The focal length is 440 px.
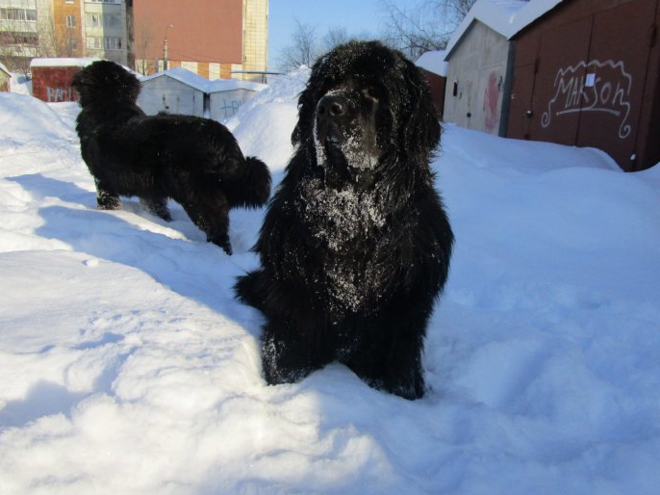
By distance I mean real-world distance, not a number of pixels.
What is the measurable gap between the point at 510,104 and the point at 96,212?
994 cm

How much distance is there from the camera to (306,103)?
227 cm

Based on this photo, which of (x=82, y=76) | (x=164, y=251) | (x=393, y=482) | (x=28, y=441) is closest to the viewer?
(x=28, y=441)

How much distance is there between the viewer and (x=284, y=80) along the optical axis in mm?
11415

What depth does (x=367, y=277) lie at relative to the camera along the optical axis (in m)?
2.08

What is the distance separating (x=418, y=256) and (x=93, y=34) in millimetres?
60411

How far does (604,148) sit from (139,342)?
25.1ft

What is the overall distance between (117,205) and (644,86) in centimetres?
733

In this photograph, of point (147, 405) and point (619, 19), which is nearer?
point (147, 405)

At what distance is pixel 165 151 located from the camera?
451cm

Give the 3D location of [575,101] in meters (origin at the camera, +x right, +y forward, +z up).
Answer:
(4.50, 7.88, 2.66)

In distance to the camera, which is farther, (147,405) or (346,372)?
(346,372)

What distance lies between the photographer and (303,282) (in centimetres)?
210

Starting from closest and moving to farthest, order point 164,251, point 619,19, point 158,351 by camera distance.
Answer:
point 158,351 < point 164,251 < point 619,19

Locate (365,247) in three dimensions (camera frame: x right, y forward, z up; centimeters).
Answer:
(17, 209, 0)

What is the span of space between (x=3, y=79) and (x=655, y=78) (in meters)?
31.6

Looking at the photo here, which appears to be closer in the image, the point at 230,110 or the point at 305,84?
the point at 305,84

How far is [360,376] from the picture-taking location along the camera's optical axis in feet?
7.31

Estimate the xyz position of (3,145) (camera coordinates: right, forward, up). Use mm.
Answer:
(-7048, 9758, 2197)

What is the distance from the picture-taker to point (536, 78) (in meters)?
9.55

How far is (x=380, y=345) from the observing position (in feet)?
7.11

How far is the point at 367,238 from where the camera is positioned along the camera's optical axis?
2.08 metres

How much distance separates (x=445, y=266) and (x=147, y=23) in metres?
49.9
